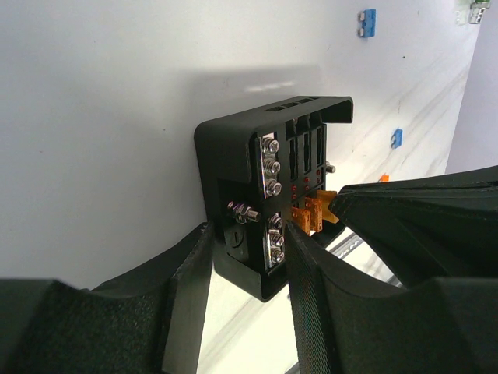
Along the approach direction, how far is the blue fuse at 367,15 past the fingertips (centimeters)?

About 15 centimeters.

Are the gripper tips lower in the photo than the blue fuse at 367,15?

Yes.

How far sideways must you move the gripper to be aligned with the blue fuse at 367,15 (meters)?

Right by 0.09 meters.

